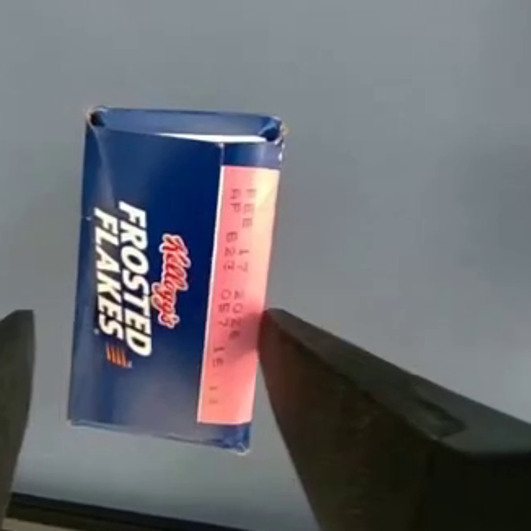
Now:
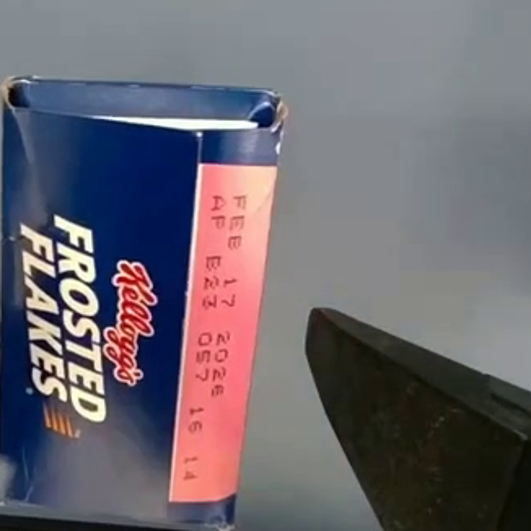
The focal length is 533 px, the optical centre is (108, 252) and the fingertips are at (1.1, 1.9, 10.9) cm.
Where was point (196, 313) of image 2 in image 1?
[218, 274]
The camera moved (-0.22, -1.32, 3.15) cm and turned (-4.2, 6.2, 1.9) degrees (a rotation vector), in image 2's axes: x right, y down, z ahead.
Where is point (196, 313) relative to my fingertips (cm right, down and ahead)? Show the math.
In image 1: (218, 274)
Lens distortion: small
With the camera's turn undone = (218, 274) rotated by (4.2, -6.2, -1.9) degrees = (159, 232)
Disparity in y = 232 - 313 = -81 px
Pixels from centre = 232 - 252 = -20 px
Depth = (focal length * move down - pixels from centre * move ahead) / disparity = (533 * (-1.32) - (-20) * 3.15) / (-81) = (-703.56 - (-63)) / (-81) = -640.56 / (-81) = 7.9 cm
Right of the camera = (x - centre x) * depth / focal length = (196 - 108) * 7.9 / 533 = 1.3 cm
Down from the camera = (y - centre y) * depth / focal length = (313 - 252) * 7.9 / 533 = 0.9 cm
From the fingertips = (right, down, depth) - fingertips = (1.3, 0.9, 7.9) - (1.1, 1.9, 10.9) = (0.2, -1.0, -3.0) cm
Between the fingers? no
